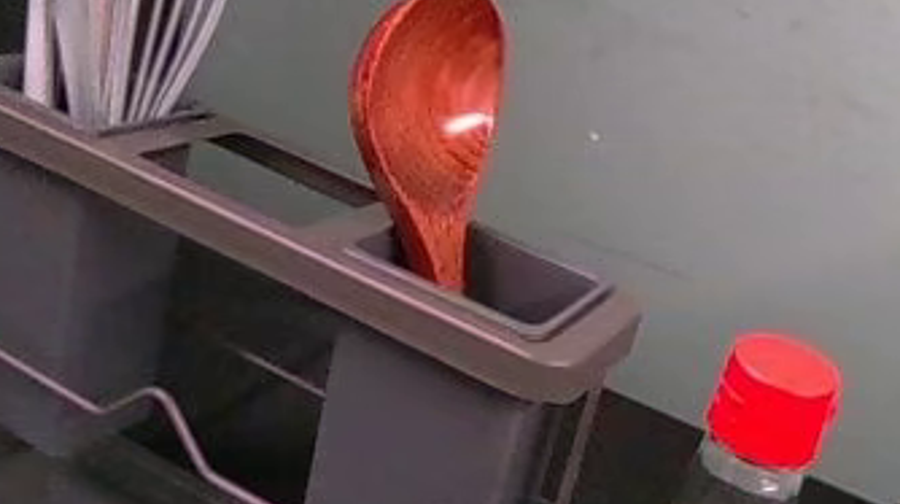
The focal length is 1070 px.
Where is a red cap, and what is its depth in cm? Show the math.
Position in the image: (777, 400)
Opposite edges: (754, 462), (797, 340)
Size in the image = sqrt((797 - 754)^2 + (462 - 340)^2) = 129 px
Real size ≈ 3.4 cm
Depth = focal length * real size / size in the image = 1070 * 3.4 / 129 = 28.2 cm
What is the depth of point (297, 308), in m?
0.573
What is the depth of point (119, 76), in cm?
34.2
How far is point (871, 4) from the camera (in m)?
0.785
